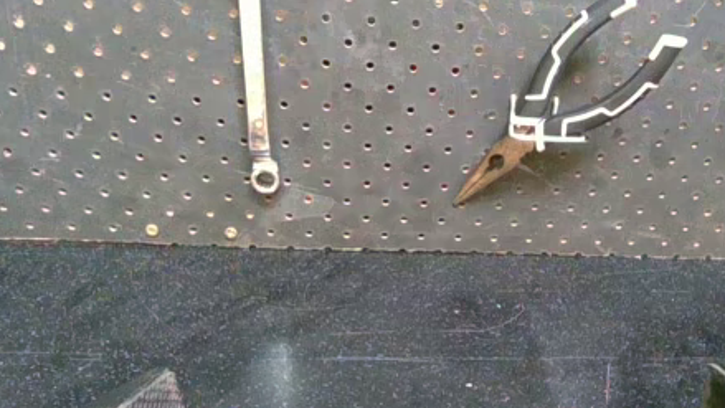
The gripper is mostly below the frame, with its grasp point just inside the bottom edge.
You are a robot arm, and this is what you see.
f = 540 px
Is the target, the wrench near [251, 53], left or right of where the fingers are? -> Left.
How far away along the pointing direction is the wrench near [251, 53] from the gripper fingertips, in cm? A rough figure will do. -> 24 cm.
